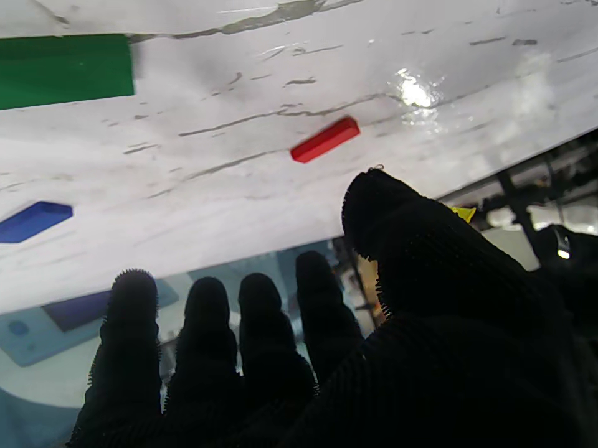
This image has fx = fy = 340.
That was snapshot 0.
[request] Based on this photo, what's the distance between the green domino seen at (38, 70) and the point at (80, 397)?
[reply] About 0.601 m
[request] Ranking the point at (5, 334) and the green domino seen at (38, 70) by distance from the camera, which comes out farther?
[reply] The point at (5, 334)
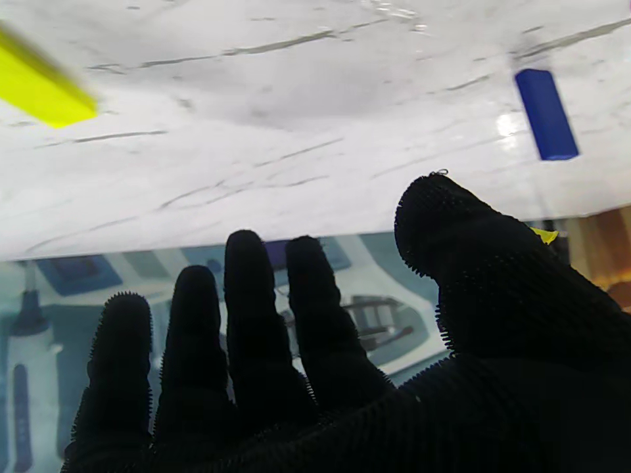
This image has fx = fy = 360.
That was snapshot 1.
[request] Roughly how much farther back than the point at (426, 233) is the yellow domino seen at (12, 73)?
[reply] About 0.021 m
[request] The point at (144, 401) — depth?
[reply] About 0.109 m
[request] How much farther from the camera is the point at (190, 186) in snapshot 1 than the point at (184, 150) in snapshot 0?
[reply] 0.067 m
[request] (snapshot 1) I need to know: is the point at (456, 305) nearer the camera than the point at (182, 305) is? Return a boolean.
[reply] True
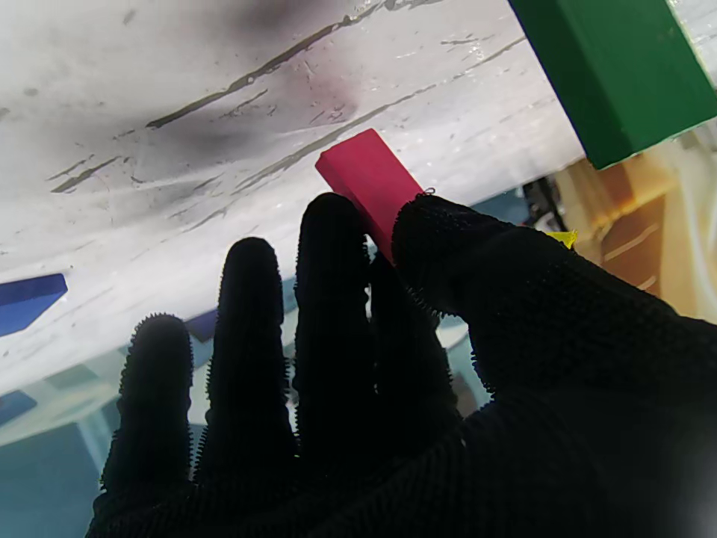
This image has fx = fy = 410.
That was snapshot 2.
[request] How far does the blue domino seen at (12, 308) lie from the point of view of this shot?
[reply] About 0.121 m
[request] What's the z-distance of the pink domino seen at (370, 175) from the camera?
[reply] About 0.115 m
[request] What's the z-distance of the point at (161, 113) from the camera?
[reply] About 0.071 m
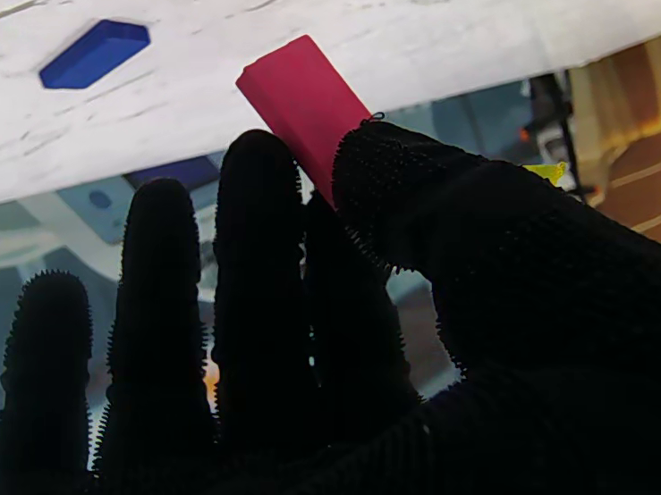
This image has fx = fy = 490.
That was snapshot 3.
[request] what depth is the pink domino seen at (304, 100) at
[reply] About 0.109 m
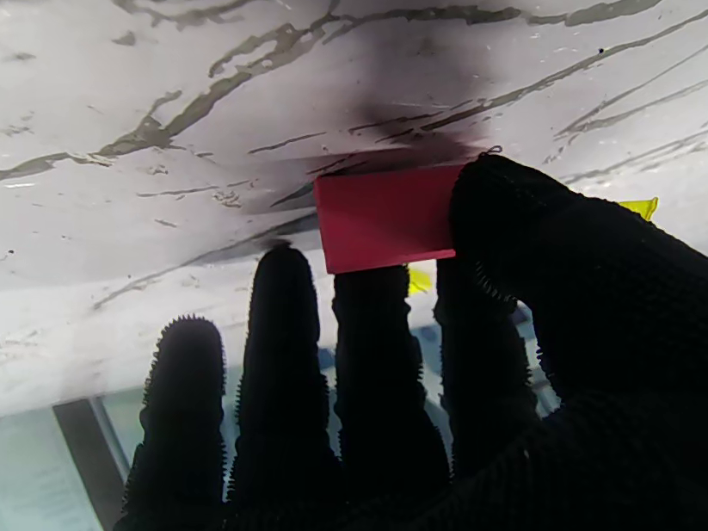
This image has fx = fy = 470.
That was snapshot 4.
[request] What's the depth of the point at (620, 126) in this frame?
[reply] About 0.104 m
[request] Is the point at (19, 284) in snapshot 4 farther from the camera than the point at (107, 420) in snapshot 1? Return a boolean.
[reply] True
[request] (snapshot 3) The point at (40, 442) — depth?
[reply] About 0.110 m
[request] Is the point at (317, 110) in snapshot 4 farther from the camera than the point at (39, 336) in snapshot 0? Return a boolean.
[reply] False
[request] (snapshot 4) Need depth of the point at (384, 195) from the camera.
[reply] About 0.102 m
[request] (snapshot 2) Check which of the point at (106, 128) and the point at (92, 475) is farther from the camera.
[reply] The point at (92, 475)
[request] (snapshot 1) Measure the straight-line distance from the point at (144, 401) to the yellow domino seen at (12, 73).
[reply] About 0.106 m
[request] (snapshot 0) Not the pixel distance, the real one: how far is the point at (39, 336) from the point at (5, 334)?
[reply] About 0.043 m
